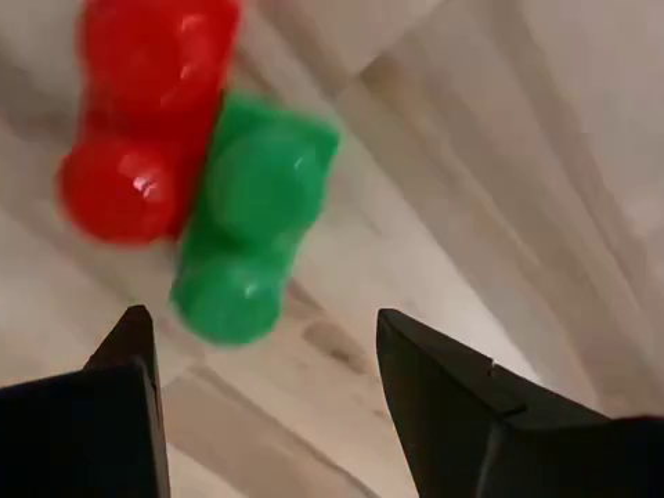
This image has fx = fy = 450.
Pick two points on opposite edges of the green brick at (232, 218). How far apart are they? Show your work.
True span ≈ 2.8 cm
Edge pixels: (195, 207), (302, 240)
Span in the image = √((302 - 195)² + (240 - 207)²) = 112 px
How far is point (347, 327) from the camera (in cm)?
16.3
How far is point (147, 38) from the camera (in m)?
0.087
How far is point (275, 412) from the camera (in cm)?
18.0
